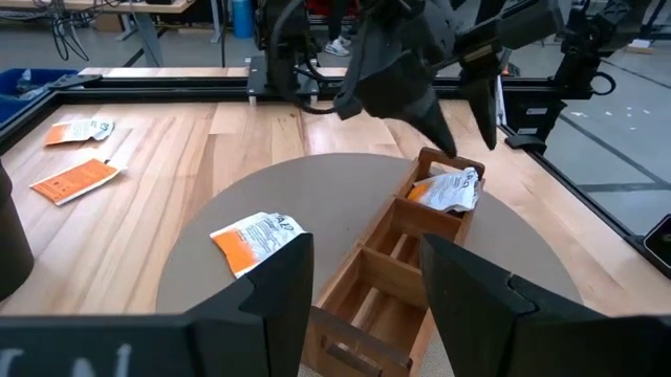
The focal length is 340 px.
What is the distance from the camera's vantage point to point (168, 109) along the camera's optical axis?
0.559 m

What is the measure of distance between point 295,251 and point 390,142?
44.3 centimetres

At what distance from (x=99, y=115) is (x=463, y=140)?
1.891 ft

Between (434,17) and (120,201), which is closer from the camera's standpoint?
(434,17)

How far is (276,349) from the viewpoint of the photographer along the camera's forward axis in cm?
6.5

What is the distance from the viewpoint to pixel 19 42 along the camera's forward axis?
3.004 metres

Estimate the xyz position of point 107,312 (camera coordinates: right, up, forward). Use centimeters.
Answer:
(-18.5, -9.7, 26.8)

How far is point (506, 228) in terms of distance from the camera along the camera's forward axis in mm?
372

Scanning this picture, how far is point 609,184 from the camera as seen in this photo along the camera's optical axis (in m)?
1.983

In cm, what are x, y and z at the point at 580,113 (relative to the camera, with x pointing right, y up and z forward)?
(202.9, 65.3, 281.3)

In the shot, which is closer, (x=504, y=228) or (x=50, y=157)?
(x=504, y=228)

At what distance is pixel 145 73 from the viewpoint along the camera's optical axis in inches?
25.73

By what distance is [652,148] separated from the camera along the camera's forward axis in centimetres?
238.6

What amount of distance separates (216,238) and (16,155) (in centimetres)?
32.5

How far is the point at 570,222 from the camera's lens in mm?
392

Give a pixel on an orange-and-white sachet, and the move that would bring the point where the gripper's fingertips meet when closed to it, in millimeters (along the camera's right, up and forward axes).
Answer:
[257, 235], offset (-90, -24, 224)

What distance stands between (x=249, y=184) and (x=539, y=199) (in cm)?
36.1

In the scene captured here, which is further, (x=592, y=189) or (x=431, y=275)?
(x=592, y=189)
